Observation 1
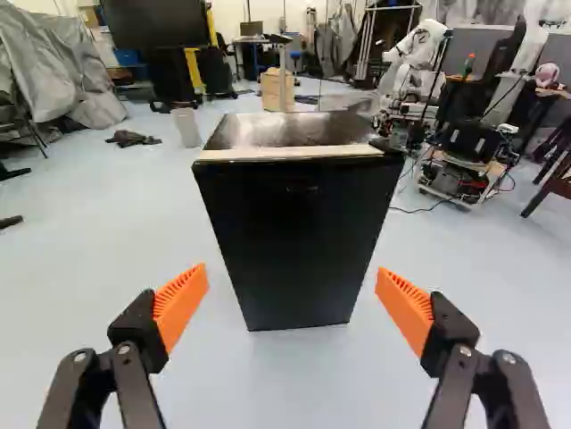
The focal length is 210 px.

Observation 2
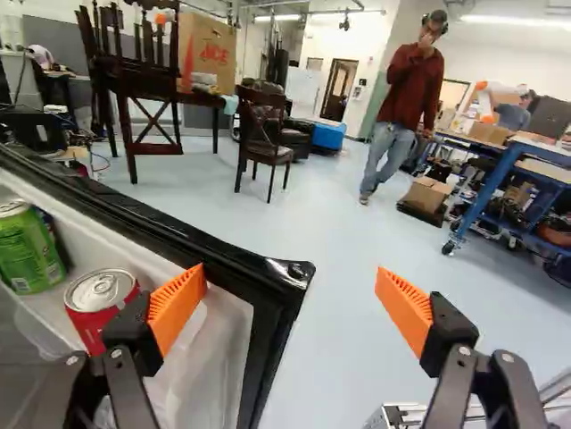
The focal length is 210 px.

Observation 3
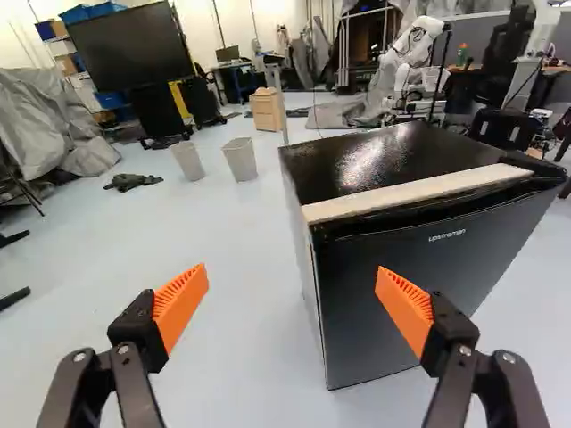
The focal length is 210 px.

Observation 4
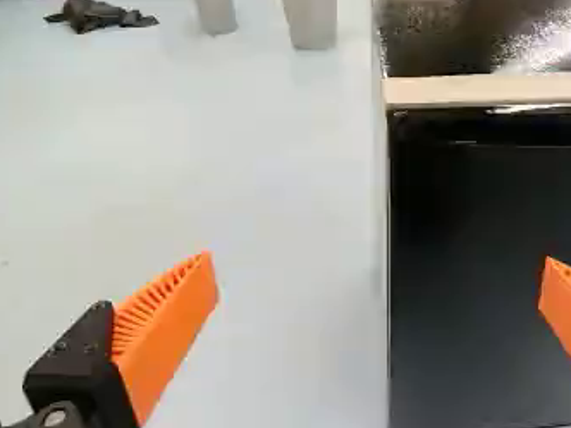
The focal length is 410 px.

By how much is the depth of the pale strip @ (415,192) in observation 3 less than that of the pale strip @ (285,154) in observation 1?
0.119 meters
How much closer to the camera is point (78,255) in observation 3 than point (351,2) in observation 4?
1.151 meters
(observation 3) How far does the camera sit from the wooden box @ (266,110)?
3.424 meters
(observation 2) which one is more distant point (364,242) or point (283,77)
point (283,77)
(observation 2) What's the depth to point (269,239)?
1.522 meters
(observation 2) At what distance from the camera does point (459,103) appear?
5.655 meters
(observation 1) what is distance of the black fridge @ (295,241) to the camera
0.604 meters
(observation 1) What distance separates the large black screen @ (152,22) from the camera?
2.926 meters
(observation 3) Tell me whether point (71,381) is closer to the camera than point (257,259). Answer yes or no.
yes
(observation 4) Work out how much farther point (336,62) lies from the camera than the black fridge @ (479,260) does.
1.707 meters
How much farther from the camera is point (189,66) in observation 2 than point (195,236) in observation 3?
0.295 meters
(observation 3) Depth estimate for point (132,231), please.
1.824 meters
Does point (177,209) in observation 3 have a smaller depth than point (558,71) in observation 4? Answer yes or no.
no
